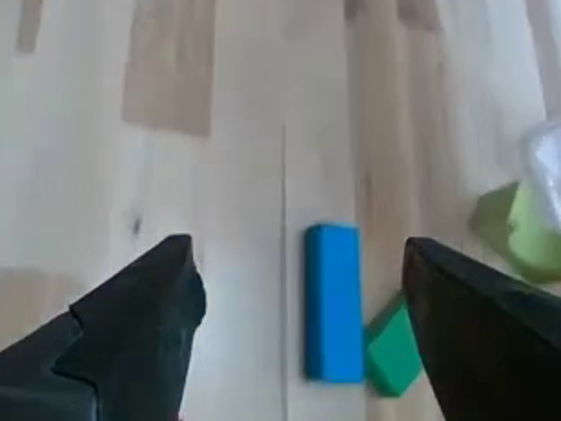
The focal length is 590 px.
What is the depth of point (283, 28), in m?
0.348
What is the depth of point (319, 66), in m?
0.350
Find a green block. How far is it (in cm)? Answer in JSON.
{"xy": [394, 350], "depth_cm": 28.7}
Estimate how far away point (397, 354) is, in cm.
28.7
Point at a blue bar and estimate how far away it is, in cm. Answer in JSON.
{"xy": [334, 297], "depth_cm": 28.3}
